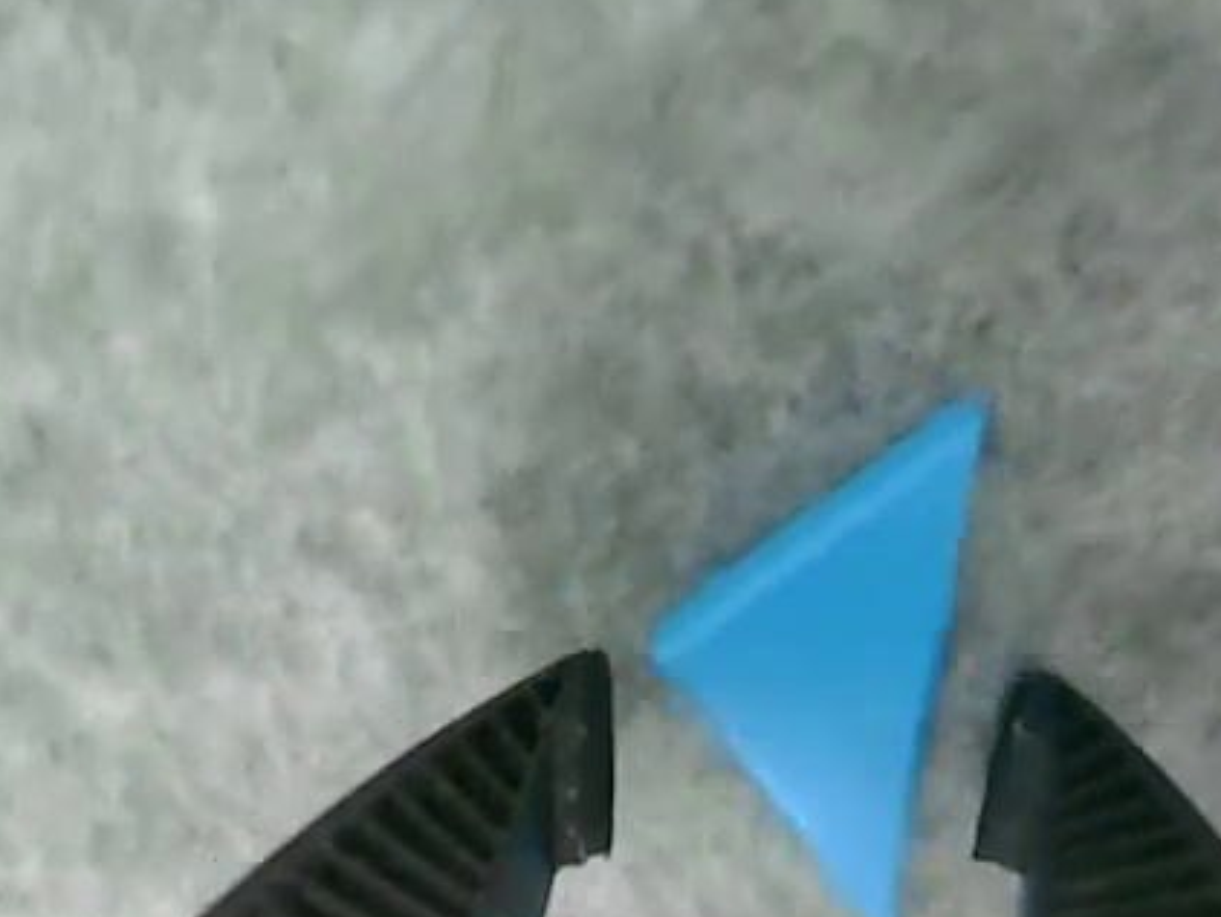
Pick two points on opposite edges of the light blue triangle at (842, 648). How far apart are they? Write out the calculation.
Real size ~ 2.4 cm
Edges: (665, 614), (944, 668)
Size in pixels = sqrt((944 - 665)**2 + (668 - 614)**2) = 284 px
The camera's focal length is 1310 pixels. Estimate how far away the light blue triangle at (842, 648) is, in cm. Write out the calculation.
Distance from the camera = focal length * real size / size in pixels = 1310 * 2.4 / 284 = 11.1 cm
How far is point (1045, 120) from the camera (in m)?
0.100
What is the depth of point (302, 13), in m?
0.102
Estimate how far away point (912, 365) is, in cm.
10.7
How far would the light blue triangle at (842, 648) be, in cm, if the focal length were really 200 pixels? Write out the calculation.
Distance from the camera = focal length * real size / size in pixels = 200 * 2.4 / 284 = 1.7 cm
